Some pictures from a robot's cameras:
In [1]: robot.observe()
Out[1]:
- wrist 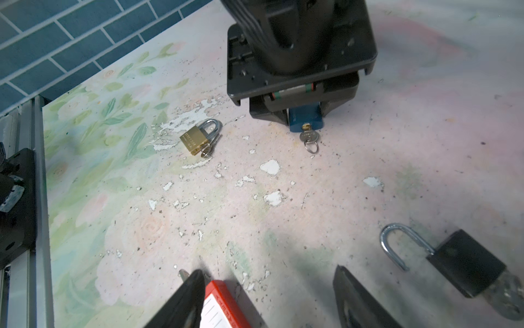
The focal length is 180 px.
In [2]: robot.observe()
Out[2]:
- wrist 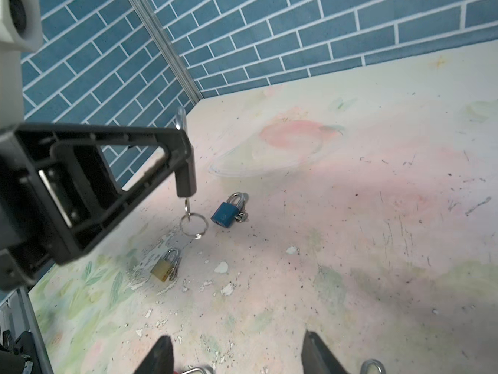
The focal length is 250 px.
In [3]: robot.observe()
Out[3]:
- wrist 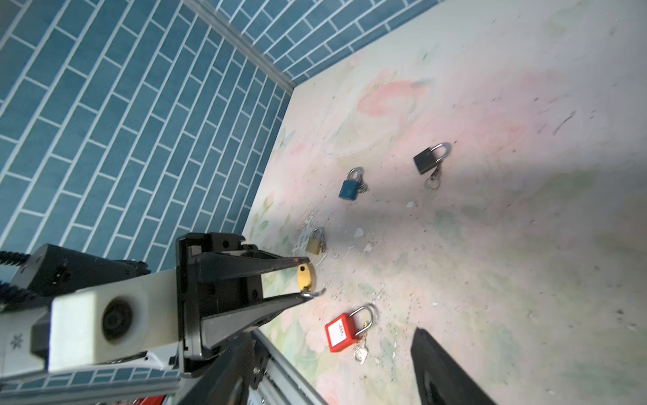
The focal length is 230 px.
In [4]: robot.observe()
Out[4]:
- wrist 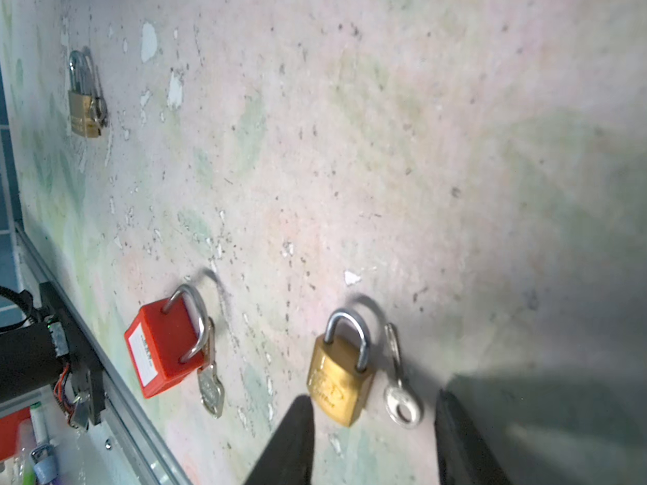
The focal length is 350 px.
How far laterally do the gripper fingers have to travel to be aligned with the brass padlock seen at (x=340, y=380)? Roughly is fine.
For the brass padlock seen at (x=340, y=380): 8 mm left.
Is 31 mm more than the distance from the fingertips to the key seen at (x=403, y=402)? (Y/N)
Y.
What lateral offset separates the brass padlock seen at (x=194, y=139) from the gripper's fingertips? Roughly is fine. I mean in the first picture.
Roughly 90 mm left.
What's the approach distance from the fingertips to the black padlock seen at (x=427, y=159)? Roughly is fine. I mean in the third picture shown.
Looks like 279 mm.
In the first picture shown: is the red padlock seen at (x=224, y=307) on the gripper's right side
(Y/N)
N.
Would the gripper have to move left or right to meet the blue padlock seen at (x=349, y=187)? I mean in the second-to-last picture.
Going by the photo, right.
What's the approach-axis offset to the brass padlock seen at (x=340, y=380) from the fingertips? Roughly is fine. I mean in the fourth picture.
14 mm ahead.
